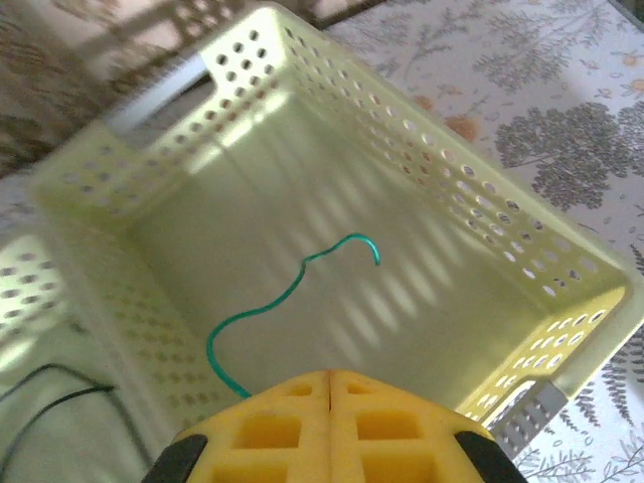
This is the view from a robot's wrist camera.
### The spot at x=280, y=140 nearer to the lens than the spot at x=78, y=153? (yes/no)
No.

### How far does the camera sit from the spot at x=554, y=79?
Around 0.308 m.

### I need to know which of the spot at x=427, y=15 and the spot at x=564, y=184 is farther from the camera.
The spot at x=427, y=15.

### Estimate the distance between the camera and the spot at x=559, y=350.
Around 0.182 m.

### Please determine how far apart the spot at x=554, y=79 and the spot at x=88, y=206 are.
Around 0.367 m.

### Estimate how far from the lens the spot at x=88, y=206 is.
Around 0.278 m.

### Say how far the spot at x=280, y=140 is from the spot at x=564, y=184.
Around 0.217 m.

